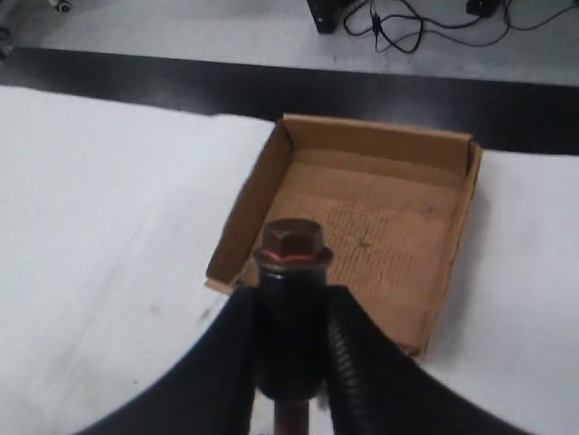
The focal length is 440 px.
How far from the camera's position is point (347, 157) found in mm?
378

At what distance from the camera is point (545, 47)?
119.7 centimetres

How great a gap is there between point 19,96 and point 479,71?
1102 mm

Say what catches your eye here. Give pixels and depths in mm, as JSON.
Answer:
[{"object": "bolt", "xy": [289, 246], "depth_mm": 104}, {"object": "cardboard box", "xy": [242, 222], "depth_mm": 355}, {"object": "sleeve", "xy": [289, 349], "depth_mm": 106}]

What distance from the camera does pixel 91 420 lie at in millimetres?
347

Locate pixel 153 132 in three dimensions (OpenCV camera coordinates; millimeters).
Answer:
(-145, -69, 475)

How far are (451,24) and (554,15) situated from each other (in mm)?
265

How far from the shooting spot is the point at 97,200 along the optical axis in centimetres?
45.5

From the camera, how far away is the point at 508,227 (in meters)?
0.310

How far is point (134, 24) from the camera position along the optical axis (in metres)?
1.877

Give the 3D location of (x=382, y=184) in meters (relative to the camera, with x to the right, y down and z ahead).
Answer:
(0.074, -0.010, 0.357)

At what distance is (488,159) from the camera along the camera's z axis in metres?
0.338

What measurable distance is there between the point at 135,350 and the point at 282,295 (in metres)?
0.304

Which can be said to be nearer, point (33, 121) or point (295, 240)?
point (295, 240)

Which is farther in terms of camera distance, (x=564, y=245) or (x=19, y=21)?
(x=19, y=21)

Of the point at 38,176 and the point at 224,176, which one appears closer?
the point at 224,176

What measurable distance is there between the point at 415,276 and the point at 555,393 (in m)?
0.102

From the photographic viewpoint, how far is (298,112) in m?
0.426
